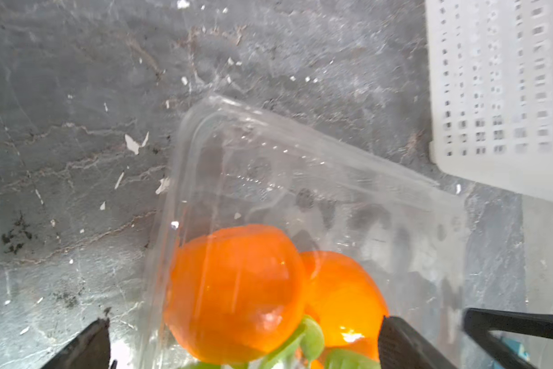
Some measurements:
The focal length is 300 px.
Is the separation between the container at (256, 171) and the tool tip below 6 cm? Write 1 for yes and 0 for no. 0
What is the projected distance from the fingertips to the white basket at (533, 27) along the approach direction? approximately 0.152 m
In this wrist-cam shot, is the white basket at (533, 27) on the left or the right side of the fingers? right
